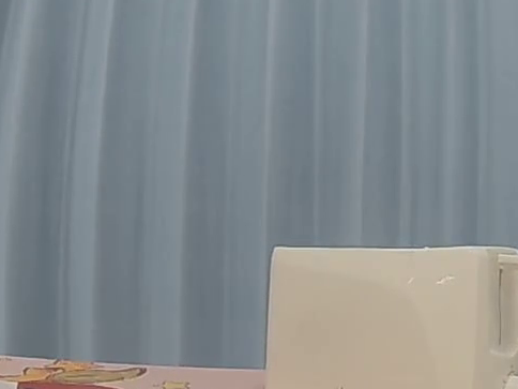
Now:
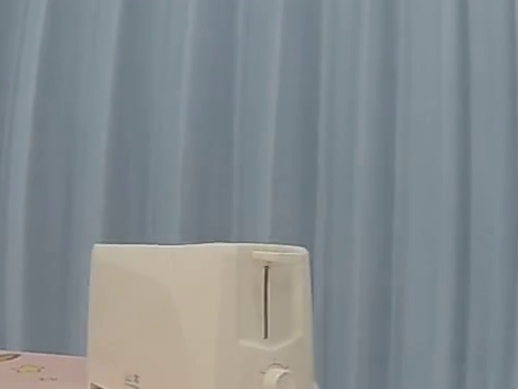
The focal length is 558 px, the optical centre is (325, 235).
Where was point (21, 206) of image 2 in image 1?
[92, 208]
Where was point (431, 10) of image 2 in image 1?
[512, 10]
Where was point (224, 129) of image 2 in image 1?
[308, 128]
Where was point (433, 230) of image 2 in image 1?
out of view
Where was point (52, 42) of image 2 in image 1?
[122, 35]
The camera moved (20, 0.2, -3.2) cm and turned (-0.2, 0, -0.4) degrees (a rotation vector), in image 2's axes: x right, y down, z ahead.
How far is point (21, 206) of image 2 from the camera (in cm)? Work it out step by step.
Same point in image 1: (92, 208)
Lens distortion: too large to triangulate
Depth ≈ 121.9 cm
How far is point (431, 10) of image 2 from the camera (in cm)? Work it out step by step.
Same point in image 1: (512, 10)
Lens distortion: too large to triangulate
Depth ≈ 129.8 cm
